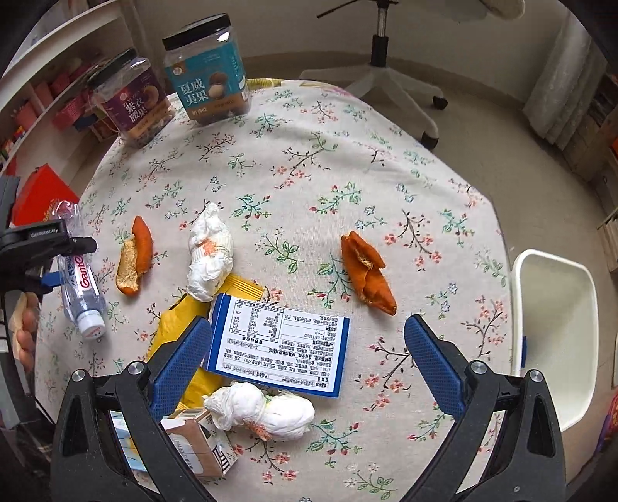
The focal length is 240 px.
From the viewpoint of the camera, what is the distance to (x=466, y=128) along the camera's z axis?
665mm

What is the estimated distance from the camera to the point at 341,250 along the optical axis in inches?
7.35

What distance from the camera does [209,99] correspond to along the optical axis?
0.835ft

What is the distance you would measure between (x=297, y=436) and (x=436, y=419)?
0.109m

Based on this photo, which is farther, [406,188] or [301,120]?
[301,120]

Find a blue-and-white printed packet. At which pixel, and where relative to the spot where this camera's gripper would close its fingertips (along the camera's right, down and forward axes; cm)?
(282, 348), offset (-1.9, 2.6, 1.8)

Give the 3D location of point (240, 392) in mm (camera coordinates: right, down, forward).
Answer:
(-42, 86, 124)

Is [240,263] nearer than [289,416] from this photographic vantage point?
No

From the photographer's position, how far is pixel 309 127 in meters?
0.258

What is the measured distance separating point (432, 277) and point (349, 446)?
151 mm

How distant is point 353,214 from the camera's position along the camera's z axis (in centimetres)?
21.2

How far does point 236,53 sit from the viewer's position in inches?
8.55

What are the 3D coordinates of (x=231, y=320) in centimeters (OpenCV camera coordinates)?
(-5.3, 4.7, 15.2)

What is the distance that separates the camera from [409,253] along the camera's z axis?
192mm

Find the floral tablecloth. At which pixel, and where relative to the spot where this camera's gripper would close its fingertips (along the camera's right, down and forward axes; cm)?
(348, 174), offset (3.9, -11.7, 10.5)

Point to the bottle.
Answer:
[79, 270]

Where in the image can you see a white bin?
(552, 309)

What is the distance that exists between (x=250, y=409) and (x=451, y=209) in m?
0.244

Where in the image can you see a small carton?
(197,444)

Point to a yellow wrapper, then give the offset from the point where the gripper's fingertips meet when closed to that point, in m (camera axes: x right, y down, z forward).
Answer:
(170, 328), offset (-0.113, 0.025, 0.032)

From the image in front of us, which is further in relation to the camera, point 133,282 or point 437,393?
point 133,282

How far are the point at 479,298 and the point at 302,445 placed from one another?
189mm

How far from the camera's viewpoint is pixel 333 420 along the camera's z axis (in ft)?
0.463
